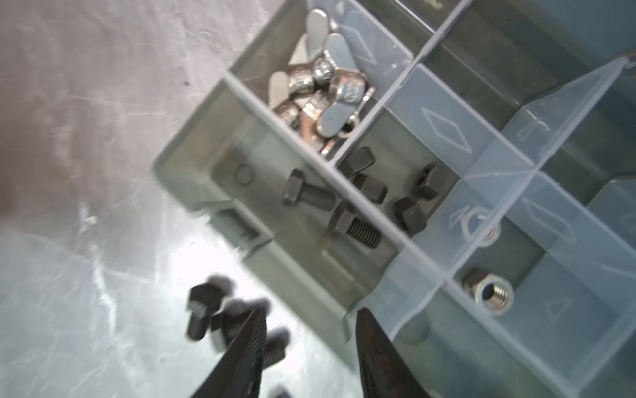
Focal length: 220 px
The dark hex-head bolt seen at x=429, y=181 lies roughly four inches from the fingertips.
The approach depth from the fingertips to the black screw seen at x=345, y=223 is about two inches.
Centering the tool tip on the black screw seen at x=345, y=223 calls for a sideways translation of one inch right.
